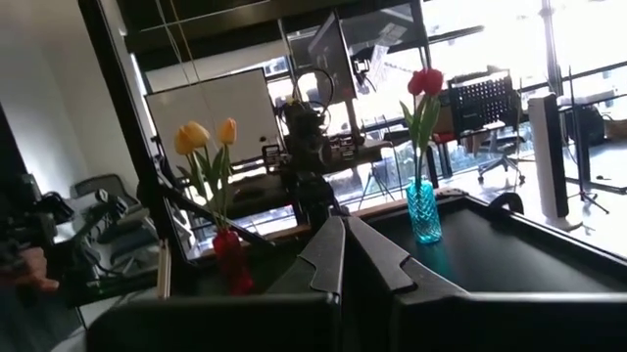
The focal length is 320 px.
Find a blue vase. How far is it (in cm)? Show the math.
Pixel: (421, 199)
Opposite edges: (419, 191), (429, 243)
Span in pixels = sqrt((429 - 419)^2 + (243 - 191)^2) = 53 px
Physical span ≈ 10.7 cm
Depth = focal length * physical span / span in pixels = 320 * 10.7 / 53 = 64.6 cm
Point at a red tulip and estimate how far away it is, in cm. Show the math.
Pixel: (416, 82)
Opposite edges: (414, 95), (418, 71)
Span in pixels = sqrt((418 - 414)^2 + (95 - 71)^2) = 24 px
Physical span ≈ 4.2 cm
Depth = focal length * physical span / span in pixels = 320 * 4.2 / 24 = 56.0 cm
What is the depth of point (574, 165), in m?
2.869
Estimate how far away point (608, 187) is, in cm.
260.3
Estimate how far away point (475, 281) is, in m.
0.478
